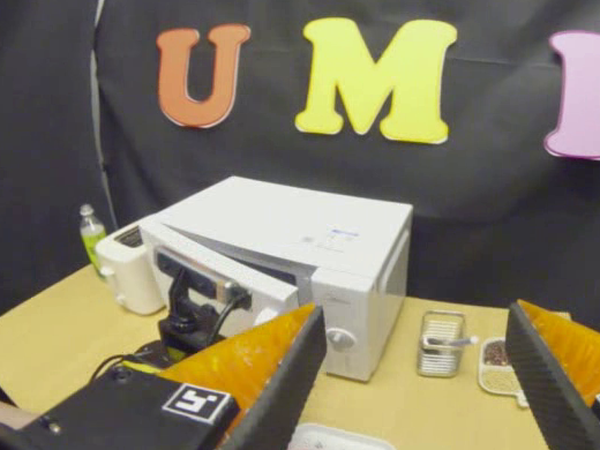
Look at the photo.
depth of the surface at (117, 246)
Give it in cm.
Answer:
about 71.2 centimeters
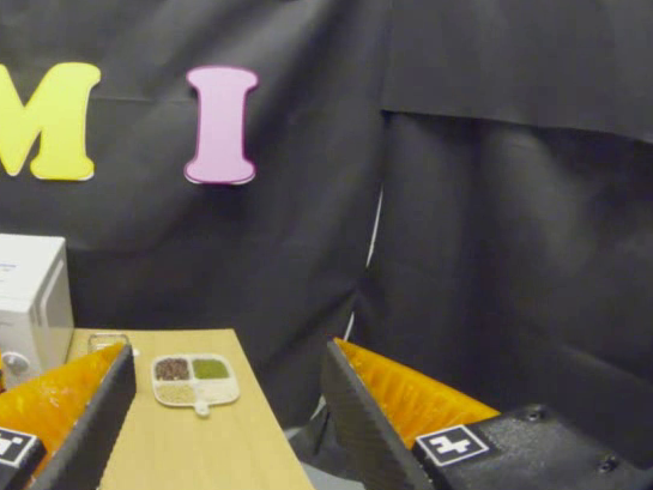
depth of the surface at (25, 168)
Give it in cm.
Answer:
about 65.5 centimeters
